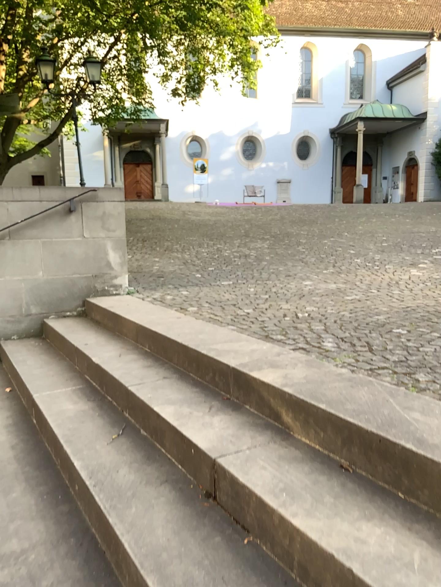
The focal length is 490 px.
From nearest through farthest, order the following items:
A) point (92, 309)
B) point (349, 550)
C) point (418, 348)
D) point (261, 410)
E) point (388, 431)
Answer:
point (349, 550) < point (388, 431) < point (261, 410) < point (418, 348) < point (92, 309)

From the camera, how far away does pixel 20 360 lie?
3.24 metres

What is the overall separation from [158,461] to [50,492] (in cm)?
48

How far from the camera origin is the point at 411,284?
4.00 meters

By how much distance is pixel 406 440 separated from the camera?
4.34ft

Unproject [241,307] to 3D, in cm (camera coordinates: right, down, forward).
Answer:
(15, 14, 346)

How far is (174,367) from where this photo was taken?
2.57 metres

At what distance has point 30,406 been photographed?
2828mm

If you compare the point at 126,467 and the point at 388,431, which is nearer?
the point at 388,431

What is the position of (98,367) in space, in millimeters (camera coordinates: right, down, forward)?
(-647, 429, 2639)

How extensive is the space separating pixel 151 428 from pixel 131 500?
0.45m

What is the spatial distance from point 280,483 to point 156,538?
1.26 feet

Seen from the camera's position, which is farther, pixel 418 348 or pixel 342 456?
pixel 418 348

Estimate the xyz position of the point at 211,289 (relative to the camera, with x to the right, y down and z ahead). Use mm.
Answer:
(-66, 15, 3971)

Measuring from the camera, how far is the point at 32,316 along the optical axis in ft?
13.1

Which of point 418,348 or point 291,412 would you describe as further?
point 418,348

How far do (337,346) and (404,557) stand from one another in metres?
1.35

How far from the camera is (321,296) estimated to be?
3699 mm

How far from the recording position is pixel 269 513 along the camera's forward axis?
4.49ft

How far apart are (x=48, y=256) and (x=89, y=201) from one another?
0.57m

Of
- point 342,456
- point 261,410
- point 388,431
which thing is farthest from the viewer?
point 261,410

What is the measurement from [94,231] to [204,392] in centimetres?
239

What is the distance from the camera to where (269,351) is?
2184 millimetres
